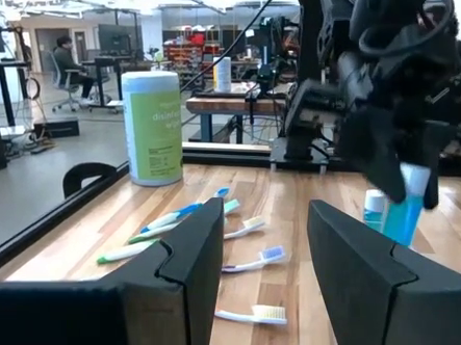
delta to the white-capped blue bottle @ (401, 221) (gripper frame): right by 6 inches, down by 4 inches, forward by 7 inches
the toothbrush @ (266, 314) side relative to gripper (left/right): right
end effector approach offset of the toothbrush @ (266, 314): 8 inches
